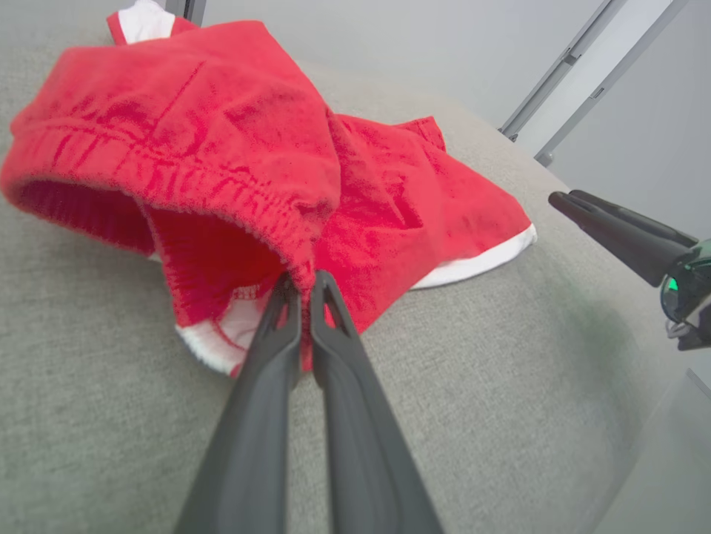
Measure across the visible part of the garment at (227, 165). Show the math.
Real span ≈ 15.5 cm
Opposite edges: (84, 47), (392, 301)
Span in pixels = √((392 - 84)² + (301 - 47)²) = 399 px
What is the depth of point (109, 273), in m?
0.13
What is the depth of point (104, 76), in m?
0.10
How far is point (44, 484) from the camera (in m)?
0.09
